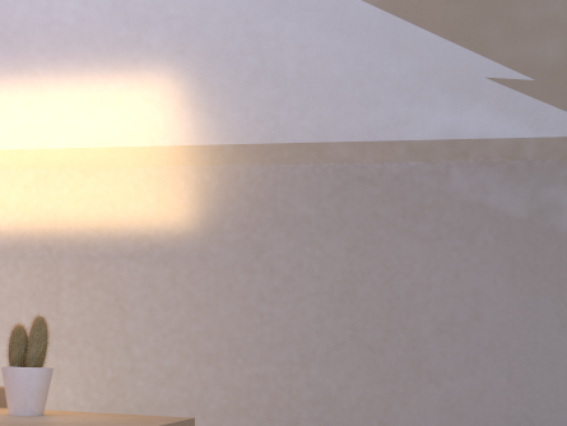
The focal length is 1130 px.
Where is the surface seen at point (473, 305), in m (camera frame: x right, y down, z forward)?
(0.72, 0.36, 4.40)

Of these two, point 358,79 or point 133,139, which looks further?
point 133,139

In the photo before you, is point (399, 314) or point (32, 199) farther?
point (32, 199)

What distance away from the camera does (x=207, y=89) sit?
4.45 m

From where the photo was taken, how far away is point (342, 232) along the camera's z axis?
4.53 meters

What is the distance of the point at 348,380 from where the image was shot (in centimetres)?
446

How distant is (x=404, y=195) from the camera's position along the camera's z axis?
4.50 m

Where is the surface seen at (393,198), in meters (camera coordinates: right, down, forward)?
(0.42, -0.05, 4.51)

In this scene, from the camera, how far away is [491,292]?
14.4ft

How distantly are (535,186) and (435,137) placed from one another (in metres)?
0.42

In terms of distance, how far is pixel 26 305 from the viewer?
4.75 m

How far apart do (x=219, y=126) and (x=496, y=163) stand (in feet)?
3.52

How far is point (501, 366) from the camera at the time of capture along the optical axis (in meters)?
4.36

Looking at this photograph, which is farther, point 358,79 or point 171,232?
point 171,232

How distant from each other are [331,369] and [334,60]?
3.90 ft

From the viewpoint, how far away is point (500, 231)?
442cm

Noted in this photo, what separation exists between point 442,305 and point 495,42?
3.26ft

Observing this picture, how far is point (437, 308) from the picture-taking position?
4426 mm

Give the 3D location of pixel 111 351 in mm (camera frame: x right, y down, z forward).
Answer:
(-716, 576, 4656)

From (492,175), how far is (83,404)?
74.3 inches

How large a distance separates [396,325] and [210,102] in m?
1.13
